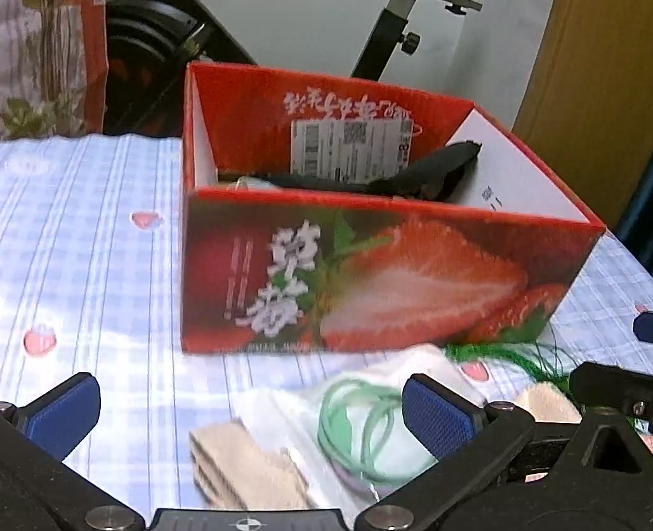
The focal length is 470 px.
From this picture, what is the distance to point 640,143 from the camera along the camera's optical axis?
0.773m

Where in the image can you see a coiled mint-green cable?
(354,429)

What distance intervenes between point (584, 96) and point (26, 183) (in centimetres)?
87.7

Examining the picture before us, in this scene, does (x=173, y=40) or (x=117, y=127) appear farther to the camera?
(x=117, y=127)

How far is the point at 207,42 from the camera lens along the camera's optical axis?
997 millimetres

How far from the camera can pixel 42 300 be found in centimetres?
30.4

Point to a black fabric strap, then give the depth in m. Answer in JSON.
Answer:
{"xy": [425, 173], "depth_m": 0.434}

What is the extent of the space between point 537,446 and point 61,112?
0.945 metres

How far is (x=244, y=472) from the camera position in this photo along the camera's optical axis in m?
0.232

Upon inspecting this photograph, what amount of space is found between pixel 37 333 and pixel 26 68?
59.2 cm

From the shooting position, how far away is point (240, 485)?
0.225 metres

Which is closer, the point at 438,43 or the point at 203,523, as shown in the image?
the point at 203,523

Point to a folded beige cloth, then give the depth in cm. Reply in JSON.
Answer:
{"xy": [244, 470], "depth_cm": 23.2}

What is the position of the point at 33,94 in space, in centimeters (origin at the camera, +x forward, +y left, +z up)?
(67.2, 49.9, 30.3)

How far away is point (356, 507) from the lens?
0.237 metres

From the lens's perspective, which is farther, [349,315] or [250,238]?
[349,315]

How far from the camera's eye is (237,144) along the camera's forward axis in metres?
0.447

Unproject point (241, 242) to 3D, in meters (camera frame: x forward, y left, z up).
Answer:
(0.253, 0.046, 0.013)

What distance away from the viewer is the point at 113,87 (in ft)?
3.379

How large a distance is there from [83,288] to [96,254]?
0.042 metres
